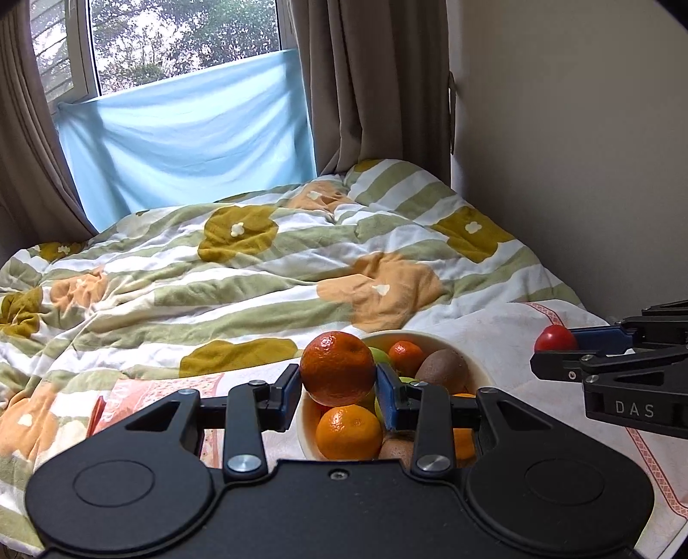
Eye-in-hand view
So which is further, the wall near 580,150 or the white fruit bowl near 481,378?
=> the wall
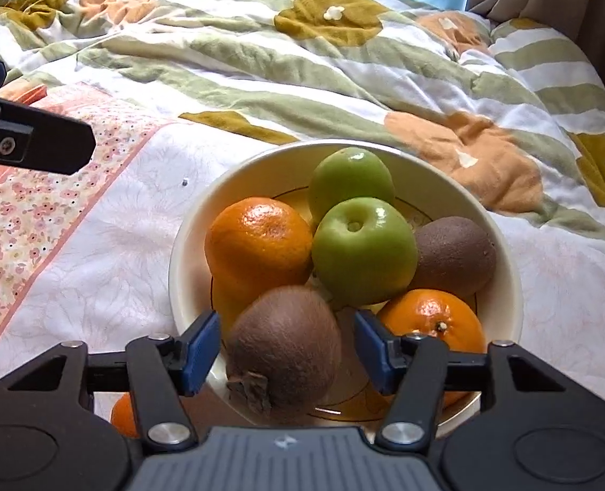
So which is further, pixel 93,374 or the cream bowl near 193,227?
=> the cream bowl near 193,227
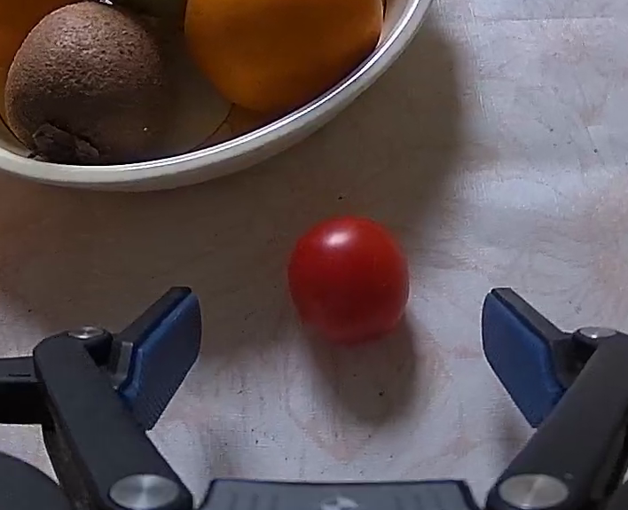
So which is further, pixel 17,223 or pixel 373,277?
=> pixel 17,223
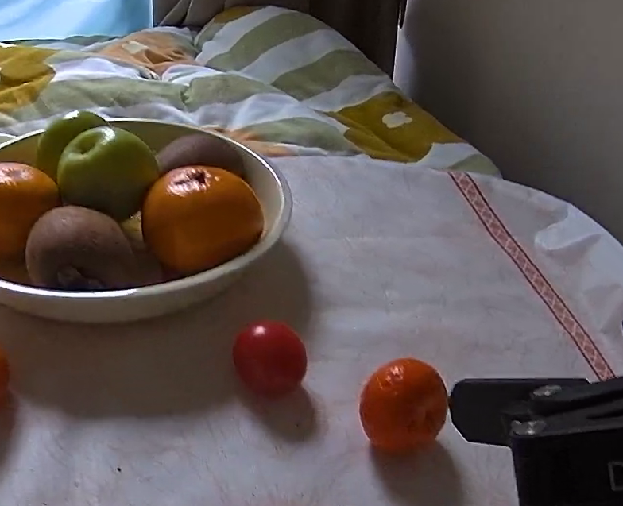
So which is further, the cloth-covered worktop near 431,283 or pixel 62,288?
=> the cloth-covered worktop near 431,283
